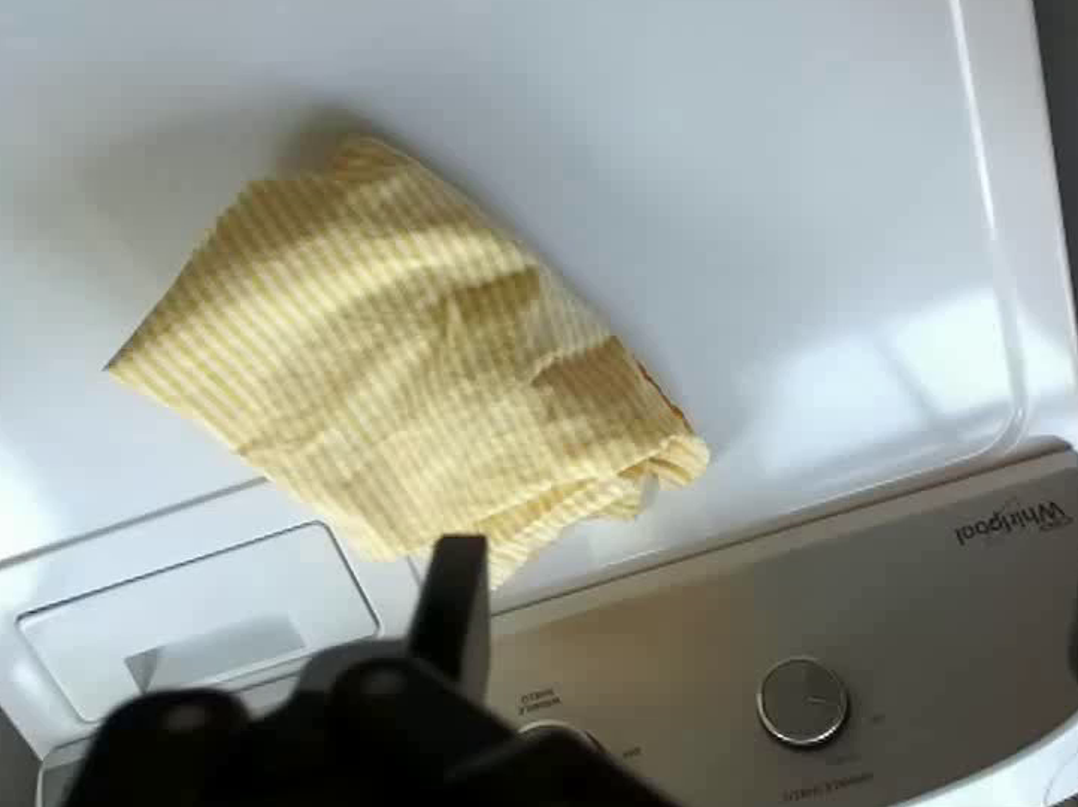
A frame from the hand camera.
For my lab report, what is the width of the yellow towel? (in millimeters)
about 238 millimetres

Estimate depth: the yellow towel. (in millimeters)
about 559 millimetres

